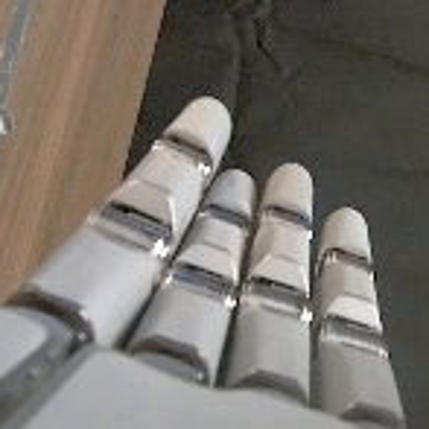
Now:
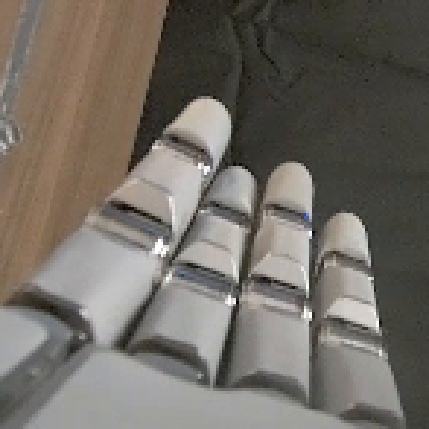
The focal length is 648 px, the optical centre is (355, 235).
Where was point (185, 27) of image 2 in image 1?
[183, 22]
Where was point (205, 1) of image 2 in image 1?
out of view
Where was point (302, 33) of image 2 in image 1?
[301, 28]
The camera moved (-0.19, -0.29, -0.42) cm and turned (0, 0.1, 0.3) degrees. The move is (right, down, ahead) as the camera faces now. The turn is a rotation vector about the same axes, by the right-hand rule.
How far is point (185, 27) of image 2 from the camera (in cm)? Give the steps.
Same point in image 1: (183, 22)
Lens distortion: small, but non-square pixels can throw off triangulation
Depth by eye ≈ 58.6 cm
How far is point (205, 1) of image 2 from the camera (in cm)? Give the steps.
Same point in image 1: out of view, so can't triangulate
Depth by eye ≈ 59.3 cm
